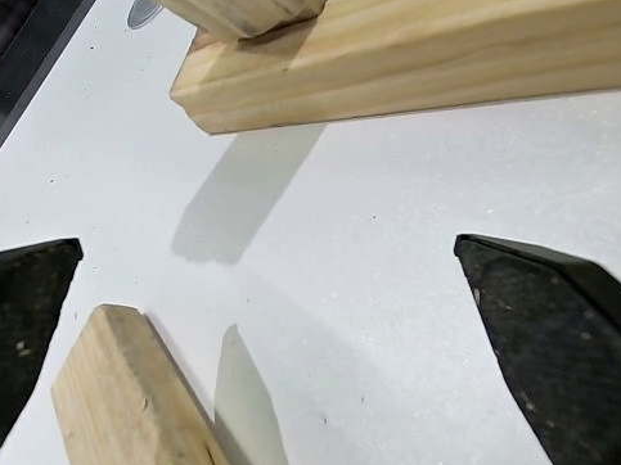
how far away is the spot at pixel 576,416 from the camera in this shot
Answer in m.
~0.062 meters
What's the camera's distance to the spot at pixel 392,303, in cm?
~11.1 centimeters
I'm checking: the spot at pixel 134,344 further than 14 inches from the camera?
No
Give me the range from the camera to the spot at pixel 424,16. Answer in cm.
~10.6 centimeters
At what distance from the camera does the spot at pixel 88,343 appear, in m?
~0.154 meters
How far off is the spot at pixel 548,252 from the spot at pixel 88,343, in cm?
~16.2 centimeters
